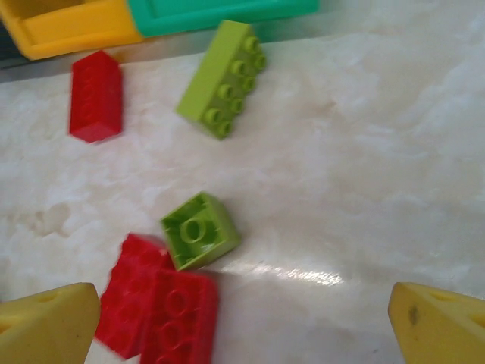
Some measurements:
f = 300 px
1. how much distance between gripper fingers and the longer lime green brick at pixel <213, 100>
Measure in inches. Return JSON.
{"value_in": 4.5}
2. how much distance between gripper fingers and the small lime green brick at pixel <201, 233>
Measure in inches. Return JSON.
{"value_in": 3.1}
